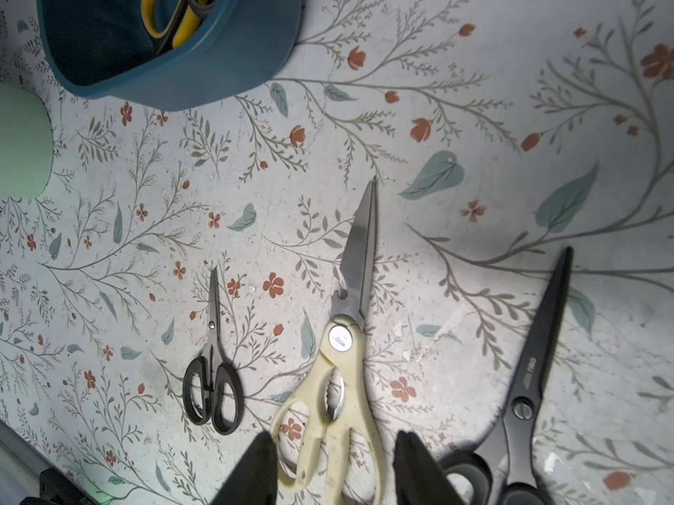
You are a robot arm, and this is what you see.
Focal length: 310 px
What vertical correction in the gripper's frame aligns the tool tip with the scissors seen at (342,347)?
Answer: Move 3.3 centimetres down.
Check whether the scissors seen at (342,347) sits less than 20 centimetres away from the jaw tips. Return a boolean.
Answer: True
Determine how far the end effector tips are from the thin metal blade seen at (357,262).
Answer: I estimate 10.4 centimetres.
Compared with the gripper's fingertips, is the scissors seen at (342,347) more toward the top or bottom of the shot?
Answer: The scissors seen at (342,347) is nearer the top of the shot than the gripper's fingertips.
